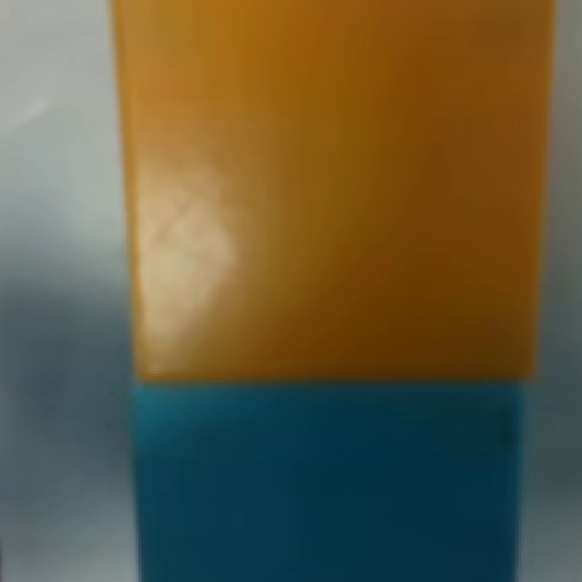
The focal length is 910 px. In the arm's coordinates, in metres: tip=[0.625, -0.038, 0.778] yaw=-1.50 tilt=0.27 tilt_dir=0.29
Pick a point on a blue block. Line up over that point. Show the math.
Blue block: pixel (326, 495)
Going straight down, the gripper lands at: (318, 482)
Gap right in the picture ≈ 0.001 m
Gap up in the picture ≈ 0.005 m
Picture right, in the arm's axes = (cos(yaw), sin(yaw)) = (cos(-1.50), sin(-1.50)) = (0.071, -0.997)
Picture up, in the arm's axes = (-sin(yaw), cos(yaw)) = (0.997, 0.071)
Move = gap right × picture right + gap up × picture up = 0.001 × (0.071, -0.997) + 0.005 × (0.997, 0.071) = (0.005, -0.001) m
Goal = tip + move = (0.625, -0.038) + (0.005, -0.001) = (0.630, -0.039) m
Length of the move = √(0.005² + (-0.001)²) = 0.005 m
Lined up before moving (within 0.02 m)? 0.005 < 0.02, so yes
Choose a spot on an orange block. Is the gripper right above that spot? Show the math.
Orange block: pixel (334, 165)
Going straight down, the gripper lands at: (318, 482)
Gap right in the picture ≈ 0.002 m
Gap up in the picture ≈ 0.043 m
Picture right, in the arm's axes = (cos(yaw), sin(yaw)) = (cos(-1.50), sin(-1.50)) = (0.071, -0.997)
Picture up, in the arm's axes = (-sin(yaw), cos(yaw)) = (0.997, 0.071)
Move = gap right × picture right + gap up × picture up = 0.002 × (0.071, -0.997) + 0.043 × (0.997, 0.071) = (0.043, 0.001) m
Goal = tip + move = (0.625, -0.038) + (0.043, 0.001) = (0.668, -0.037) m
Length of the move = √(0.043² + 0.001²) = 0.043 m
Lined up (within 0.02 m)? 0.043 ≥ 0.02, so no
